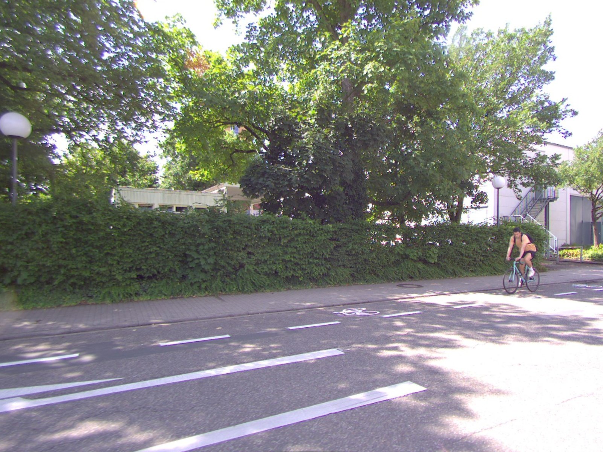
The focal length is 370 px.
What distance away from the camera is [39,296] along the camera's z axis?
25.2 feet

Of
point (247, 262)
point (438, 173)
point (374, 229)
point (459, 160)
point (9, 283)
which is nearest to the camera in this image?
point (9, 283)

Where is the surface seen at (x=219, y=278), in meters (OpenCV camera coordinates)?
(-2.10, 1.30, 9.56)

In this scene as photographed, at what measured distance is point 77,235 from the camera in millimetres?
8047

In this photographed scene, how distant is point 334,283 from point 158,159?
3601 cm

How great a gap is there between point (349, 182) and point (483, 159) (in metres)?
10.8

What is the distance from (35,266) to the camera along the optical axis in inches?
304

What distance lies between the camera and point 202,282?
30.5ft

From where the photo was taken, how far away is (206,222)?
9.23m

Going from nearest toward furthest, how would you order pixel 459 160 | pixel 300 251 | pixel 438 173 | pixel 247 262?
pixel 247 262 → pixel 300 251 → pixel 459 160 → pixel 438 173

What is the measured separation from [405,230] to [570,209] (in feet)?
89.0

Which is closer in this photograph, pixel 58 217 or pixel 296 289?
pixel 58 217

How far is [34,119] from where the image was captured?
1135cm

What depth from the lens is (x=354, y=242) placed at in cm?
1145

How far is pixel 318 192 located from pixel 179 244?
5505mm

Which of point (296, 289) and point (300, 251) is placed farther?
point (300, 251)

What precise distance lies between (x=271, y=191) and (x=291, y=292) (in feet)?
17.1

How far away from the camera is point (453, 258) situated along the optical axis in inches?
539

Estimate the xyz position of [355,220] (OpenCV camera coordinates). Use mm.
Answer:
(1722, -164, 11741)

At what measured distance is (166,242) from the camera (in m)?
8.85

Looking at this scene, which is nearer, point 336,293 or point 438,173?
point 336,293

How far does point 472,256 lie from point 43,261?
13.5 m

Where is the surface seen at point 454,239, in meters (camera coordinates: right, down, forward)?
(5.61, 0.47, 13.49)
